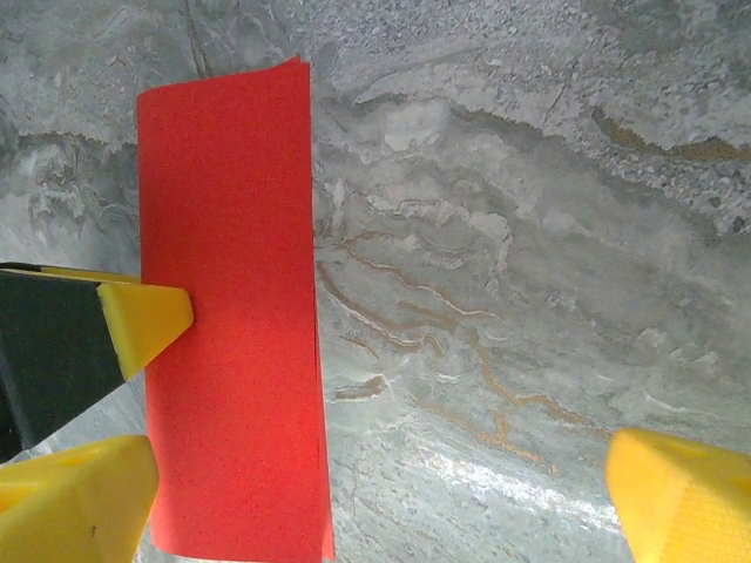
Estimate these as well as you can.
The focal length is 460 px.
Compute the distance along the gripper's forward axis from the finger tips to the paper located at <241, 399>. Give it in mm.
83
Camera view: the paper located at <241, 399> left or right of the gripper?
left
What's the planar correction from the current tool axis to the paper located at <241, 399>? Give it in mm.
left by 57, then down by 54
